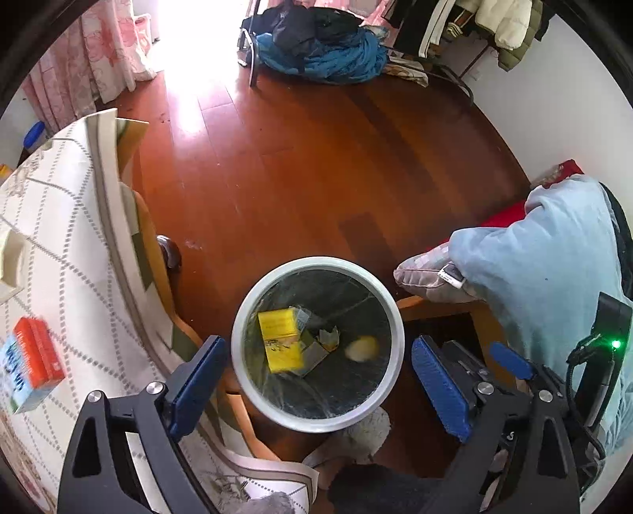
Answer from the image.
Question: Does the spot at pixel column 421, row 90 fall at a range of less than 50 cm from the camera?
Answer: Nope.

Question: Is the spot at pixel column 503, row 125 less than 71 cm out from the lens?
Answer: Nope.

Question: Camera-wise, the spot at pixel column 186, row 136 or the spot at pixel column 469, row 117, which is closer? Use a full sentence.
Answer: Comparing how far the spot at pixel column 186, row 136 and the spot at pixel column 469, row 117 are from the camera, the nearer is the spot at pixel column 186, row 136.

Question: What depth does the camera see the spot at pixel column 275, row 112 at in cm? Use a full sentence.
Answer: Looking through the camera, the spot at pixel column 275, row 112 is about 72.5 cm away.

Question: Need the camera-distance difference: the spot at pixel column 475, row 99 minus the spot at pixel column 160, row 110. (in cm) Use a full sentence.
Answer: The extra depth of the spot at pixel column 475, row 99 over the spot at pixel column 160, row 110 is 50.9 cm.

